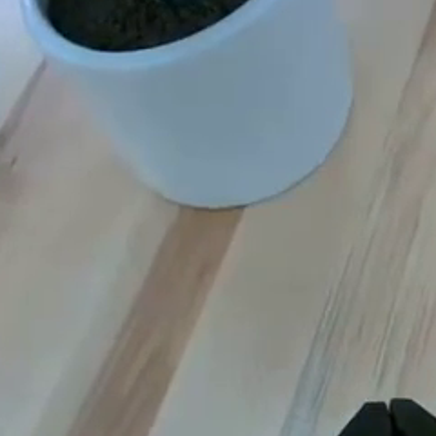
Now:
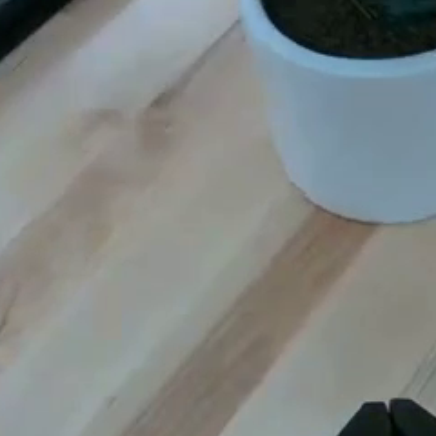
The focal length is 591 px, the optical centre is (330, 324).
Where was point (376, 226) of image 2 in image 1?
[243, 208]
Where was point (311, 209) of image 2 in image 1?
[176, 209]
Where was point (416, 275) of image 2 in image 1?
[293, 245]
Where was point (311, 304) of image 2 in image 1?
[197, 303]
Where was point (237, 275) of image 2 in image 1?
[118, 294]
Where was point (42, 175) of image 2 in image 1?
out of view
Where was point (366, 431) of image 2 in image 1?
on the gripper
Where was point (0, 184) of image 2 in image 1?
out of view
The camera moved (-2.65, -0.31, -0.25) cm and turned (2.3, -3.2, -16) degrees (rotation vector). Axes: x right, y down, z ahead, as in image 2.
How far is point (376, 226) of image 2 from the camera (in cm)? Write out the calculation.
In image 1: (243, 208)
Lens distortion: small
With the camera's turn undone = (243, 208) rotated by (-2.3, 3.2, 16) degrees = (308, 218)
Disparity in x = 308 - 376 = -68 px
Pixels from centre = 308 - 330 = -22 px
Depth = (focal length · move right - pixels from centre · move ahead) / disparity = (591 · (-2.65) - (-22) · (-0.25)) / (-68) = (-1566.15 - 5.5) / (-68) = -1571.65 / (-68) = 23.1 cm
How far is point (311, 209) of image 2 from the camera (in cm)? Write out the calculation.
In image 1: (176, 209)
Lens distortion: small
With the camera's turn undone = (176, 209) rotated by (-2.3, 3.2, 16) degrees = (245, 202)
Disparity in x = 245 - 311 = -66 px
Pixels from centre = 245 - 330 = -85 px
Depth = (focal length · move right - pixels from centre · move ahead) / disparity = (591 · (-2.65) - (-85) · (-0.25)) / (-66) = (-1566.15 - 21.25) / (-66) = -1587.4 / (-66) = 24.1 cm
